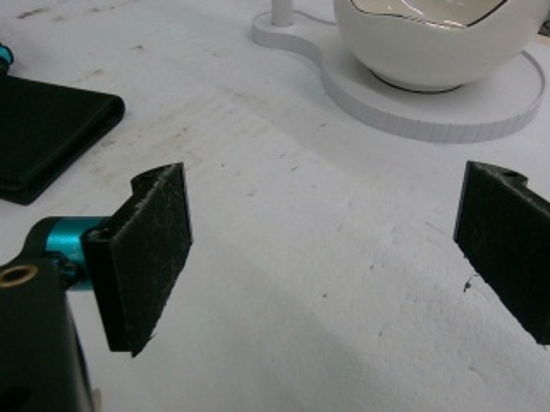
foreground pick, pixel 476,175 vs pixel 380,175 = pixel 476,175
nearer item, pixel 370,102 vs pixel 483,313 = pixel 483,313
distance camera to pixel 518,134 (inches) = 9.5
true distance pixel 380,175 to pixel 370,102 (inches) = 2.4
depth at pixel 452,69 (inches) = 8.8
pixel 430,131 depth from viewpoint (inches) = 9.2
